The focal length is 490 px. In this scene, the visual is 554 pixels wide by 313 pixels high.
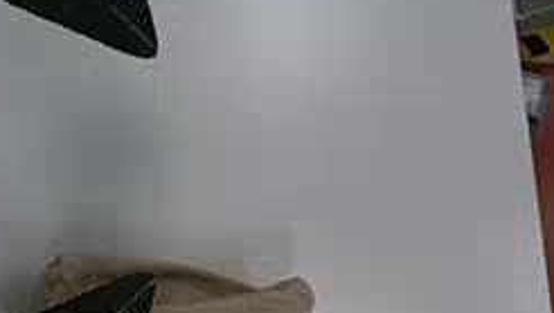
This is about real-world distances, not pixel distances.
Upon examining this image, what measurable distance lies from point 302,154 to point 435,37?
190 millimetres

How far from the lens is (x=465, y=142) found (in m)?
0.433

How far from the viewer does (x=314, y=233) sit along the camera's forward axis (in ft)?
1.056

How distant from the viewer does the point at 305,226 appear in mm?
319

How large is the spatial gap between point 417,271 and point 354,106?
0.141m

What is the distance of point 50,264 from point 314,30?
0.712 ft

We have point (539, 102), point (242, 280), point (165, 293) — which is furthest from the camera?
point (539, 102)

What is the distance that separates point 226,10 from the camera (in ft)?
0.992

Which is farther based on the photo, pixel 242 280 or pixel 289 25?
pixel 289 25

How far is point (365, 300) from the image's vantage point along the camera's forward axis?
1.125ft

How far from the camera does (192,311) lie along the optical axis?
0.745 feet

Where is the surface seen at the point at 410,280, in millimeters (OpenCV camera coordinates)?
(106, 98, 372)

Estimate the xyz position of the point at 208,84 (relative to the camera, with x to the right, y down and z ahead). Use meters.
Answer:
(-0.038, -0.041, 0.290)

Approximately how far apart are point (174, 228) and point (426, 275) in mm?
218

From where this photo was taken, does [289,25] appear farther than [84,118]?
Yes

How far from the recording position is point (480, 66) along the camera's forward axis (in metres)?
0.461

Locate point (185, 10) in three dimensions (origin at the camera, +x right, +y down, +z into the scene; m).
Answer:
(-0.050, -0.083, 0.287)

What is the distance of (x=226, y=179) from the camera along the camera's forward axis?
29.0 cm

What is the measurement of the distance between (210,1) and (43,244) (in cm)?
15.9

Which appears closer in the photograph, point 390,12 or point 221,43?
point 221,43

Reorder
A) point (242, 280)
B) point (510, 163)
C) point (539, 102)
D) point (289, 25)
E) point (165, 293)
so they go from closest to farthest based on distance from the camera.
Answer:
point (165, 293)
point (242, 280)
point (289, 25)
point (510, 163)
point (539, 102)

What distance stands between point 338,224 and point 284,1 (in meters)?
0.155

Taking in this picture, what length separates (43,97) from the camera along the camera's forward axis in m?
0.241
